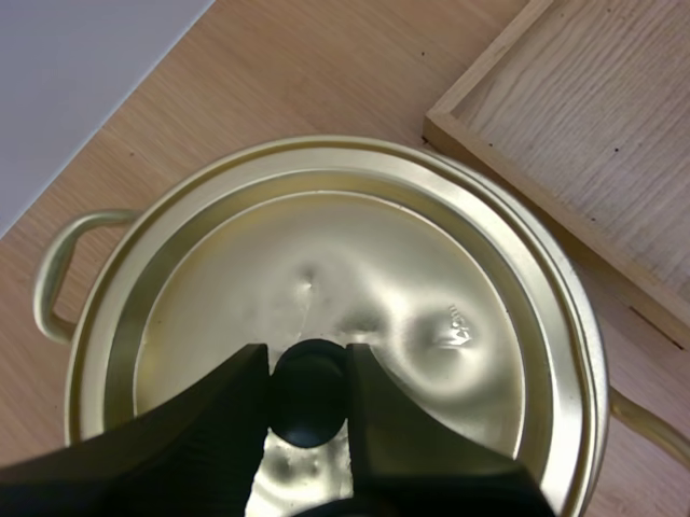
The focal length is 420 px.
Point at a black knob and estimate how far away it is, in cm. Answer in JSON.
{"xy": [309, 397], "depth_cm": 11.7}
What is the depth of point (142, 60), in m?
0.241
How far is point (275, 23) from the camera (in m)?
0.238
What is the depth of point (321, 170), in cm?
14.5
